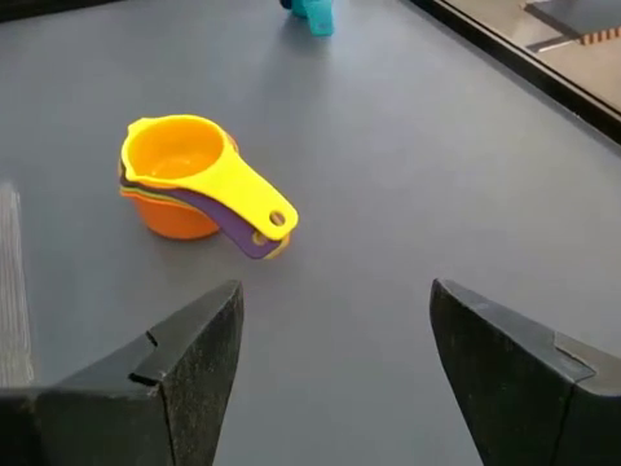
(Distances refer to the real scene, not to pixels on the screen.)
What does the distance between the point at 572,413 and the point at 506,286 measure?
26.8cm

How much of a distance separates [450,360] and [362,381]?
0.177 meters

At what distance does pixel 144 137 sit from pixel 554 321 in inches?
12.22

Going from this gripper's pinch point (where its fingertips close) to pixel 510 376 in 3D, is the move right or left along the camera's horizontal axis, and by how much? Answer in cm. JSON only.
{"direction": "right", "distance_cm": 2.4}

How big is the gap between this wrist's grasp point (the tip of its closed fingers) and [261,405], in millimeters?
169

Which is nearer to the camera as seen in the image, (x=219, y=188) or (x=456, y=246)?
(x=219, y=188)

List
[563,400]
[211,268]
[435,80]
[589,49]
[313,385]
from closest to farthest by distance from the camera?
[563,400]
[313,385]
[211,268]
[435,80]
[589,49]

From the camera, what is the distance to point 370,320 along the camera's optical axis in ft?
0.939

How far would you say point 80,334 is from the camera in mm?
275

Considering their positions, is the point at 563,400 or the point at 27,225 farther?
the point at 27,225

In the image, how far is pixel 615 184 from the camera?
1.208 feet

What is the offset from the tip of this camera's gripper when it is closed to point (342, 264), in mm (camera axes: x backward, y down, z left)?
(-204, 5, -13)

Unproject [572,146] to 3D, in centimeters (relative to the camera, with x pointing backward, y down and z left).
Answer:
(-39.7, -8.1, -24.8)

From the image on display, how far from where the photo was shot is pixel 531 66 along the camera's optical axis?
45.9 cm

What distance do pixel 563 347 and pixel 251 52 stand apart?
49.6 cm

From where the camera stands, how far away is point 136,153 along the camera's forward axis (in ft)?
0.946

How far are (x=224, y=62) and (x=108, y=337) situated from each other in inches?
13.16

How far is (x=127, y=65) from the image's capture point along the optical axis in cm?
47.4

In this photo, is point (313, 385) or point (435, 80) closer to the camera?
point (313, 385)

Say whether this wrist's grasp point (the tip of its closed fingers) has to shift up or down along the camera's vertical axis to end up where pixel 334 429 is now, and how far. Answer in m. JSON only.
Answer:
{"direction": "down", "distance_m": 0.095}

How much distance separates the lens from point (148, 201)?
285 millimetres

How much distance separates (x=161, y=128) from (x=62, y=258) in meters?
0.122

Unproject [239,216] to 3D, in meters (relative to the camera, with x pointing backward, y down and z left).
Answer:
(-0.273, -0.010, 0.046)

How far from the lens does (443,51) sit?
50.1 cm

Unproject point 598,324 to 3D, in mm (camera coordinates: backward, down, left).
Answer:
(-288, 63, -198)

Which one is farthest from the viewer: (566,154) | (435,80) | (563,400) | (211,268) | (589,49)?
(589,49)

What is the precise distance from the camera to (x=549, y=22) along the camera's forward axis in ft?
7.426
